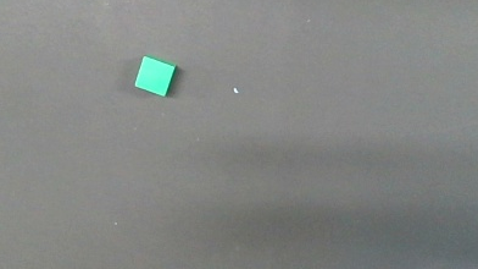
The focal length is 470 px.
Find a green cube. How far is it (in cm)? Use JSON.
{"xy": [155, 77], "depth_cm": 53.4}
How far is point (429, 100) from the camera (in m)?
0.562
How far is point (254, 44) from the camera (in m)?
0.549
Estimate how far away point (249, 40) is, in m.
0.548
